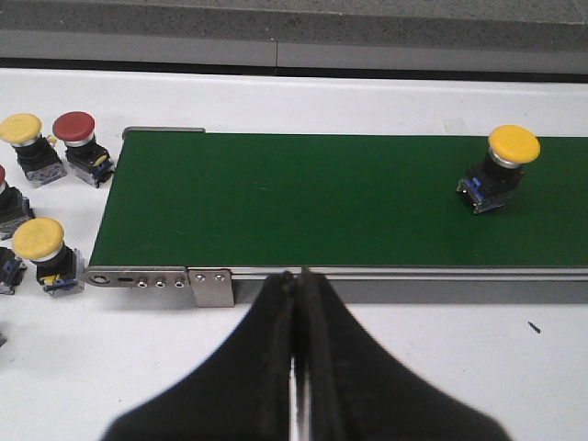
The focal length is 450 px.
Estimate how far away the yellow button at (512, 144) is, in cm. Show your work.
Real size ≈ 3.7 cm
Endpoints: (489, 144), (538, 144)
Size in the image = 538 − 489 = 49 px
Distance = focal length × real size ÷ size in the image = 450 × 3.7 ÷ 49 = 34.0 cm
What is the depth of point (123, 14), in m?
0.526
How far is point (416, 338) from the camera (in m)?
0.400
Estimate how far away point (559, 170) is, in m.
0.433
